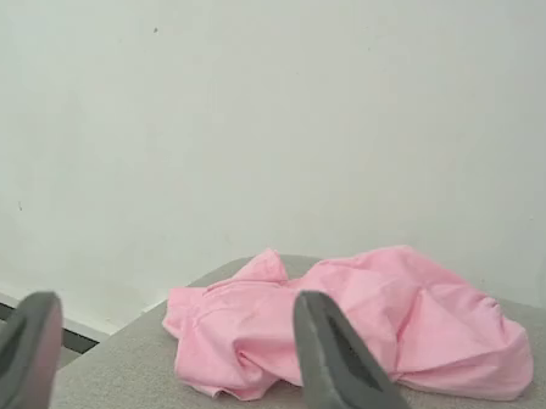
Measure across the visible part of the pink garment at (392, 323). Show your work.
Actual size ≈ 24.4 cm
Opposite edges: (165, 323), (516, 323)
Size in pixels = 516 − 165 = 351 px
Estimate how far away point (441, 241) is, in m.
0.70
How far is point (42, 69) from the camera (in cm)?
96.9
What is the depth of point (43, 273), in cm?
113.3
